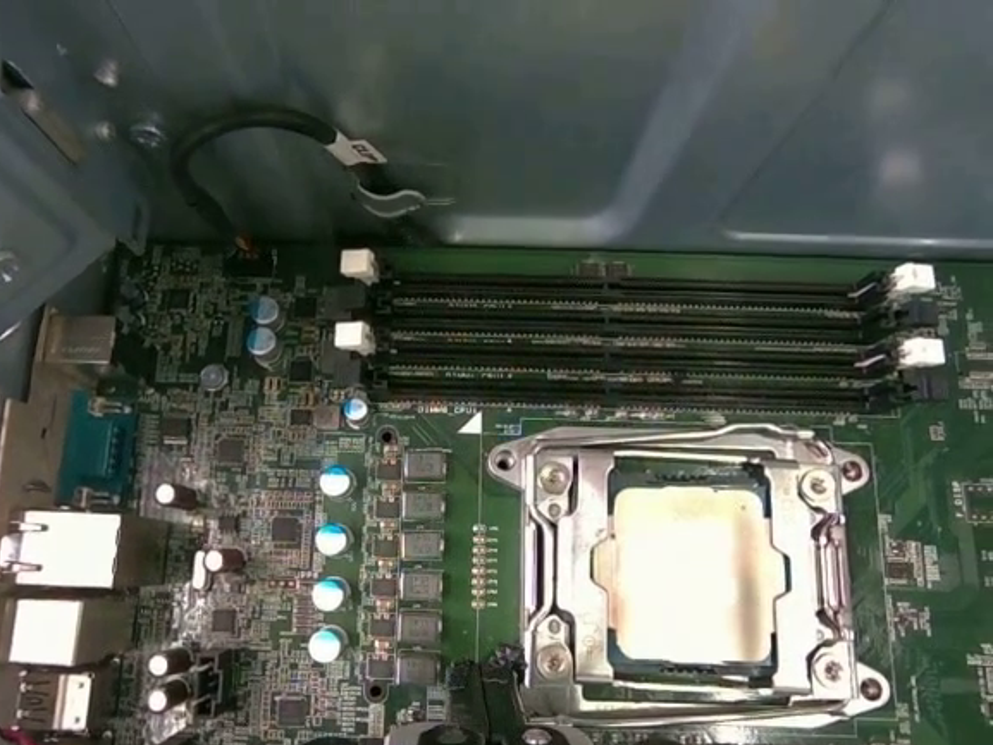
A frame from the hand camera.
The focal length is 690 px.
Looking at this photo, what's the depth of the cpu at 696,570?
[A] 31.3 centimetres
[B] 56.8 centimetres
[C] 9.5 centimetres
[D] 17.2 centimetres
D

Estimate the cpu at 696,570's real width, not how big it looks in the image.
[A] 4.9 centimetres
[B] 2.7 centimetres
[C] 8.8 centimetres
A

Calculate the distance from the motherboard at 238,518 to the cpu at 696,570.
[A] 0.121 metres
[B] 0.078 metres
A

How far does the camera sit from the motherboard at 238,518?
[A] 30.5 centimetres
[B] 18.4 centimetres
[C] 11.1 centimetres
B

